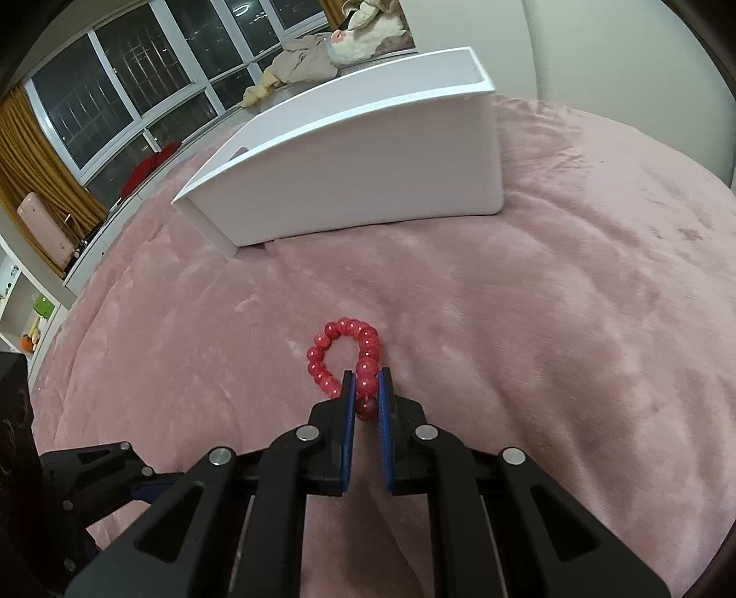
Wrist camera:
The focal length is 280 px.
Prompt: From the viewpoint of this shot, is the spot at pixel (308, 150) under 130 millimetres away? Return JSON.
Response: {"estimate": false}

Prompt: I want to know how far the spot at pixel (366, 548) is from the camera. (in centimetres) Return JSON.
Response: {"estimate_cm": 9.7}

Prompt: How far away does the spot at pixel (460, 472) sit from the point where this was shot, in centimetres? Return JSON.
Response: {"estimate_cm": 6.2}

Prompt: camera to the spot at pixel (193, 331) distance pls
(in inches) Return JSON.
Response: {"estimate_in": 9.1}

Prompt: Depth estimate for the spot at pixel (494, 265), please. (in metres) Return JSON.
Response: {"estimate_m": 0.154}

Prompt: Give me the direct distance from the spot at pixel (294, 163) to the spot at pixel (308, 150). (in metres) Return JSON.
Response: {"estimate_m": 0.018}

